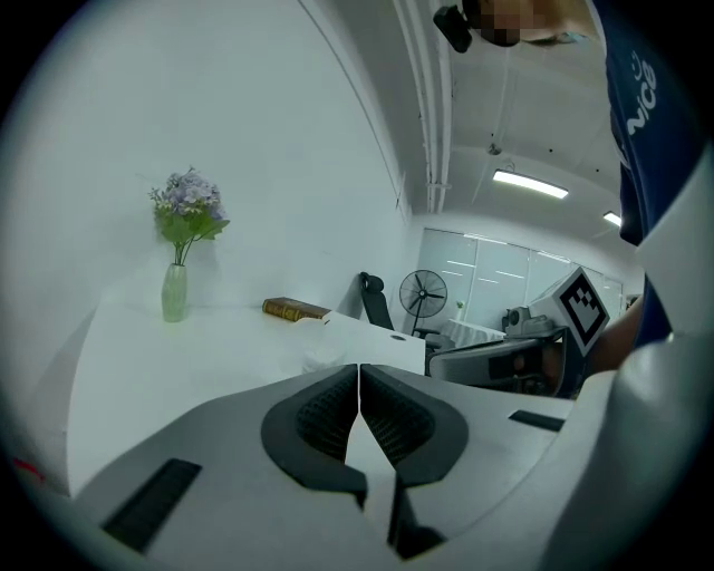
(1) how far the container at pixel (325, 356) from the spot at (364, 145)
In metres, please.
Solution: Looks like 1.456 m.
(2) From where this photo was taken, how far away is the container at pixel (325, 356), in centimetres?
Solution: Roughly 21.3 cm.
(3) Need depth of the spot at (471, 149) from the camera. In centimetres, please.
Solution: Maybe 210.4 cm.
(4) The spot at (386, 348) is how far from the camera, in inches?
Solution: That's 20.8 in.
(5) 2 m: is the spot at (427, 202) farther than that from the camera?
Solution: Yes.
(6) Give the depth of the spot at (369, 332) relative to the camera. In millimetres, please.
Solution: Roughly 672 mm from the viewpoint.
